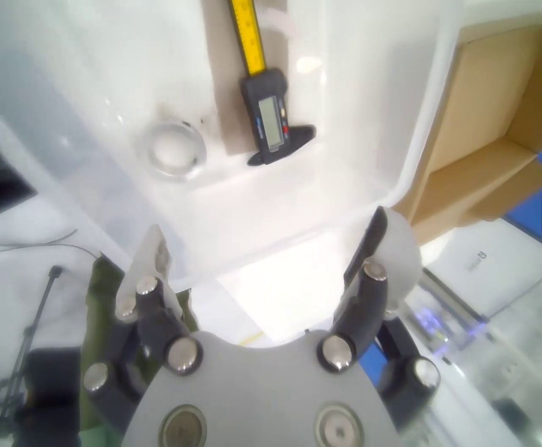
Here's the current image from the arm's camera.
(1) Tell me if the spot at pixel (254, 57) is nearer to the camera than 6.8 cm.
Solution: nope
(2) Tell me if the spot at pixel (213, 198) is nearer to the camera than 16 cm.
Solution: nope
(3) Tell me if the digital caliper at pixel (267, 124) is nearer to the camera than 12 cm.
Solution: nope
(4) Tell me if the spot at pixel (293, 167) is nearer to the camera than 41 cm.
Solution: yep
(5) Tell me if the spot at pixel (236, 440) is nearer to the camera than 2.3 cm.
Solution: nope
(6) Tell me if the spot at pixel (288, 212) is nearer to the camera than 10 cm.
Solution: nope
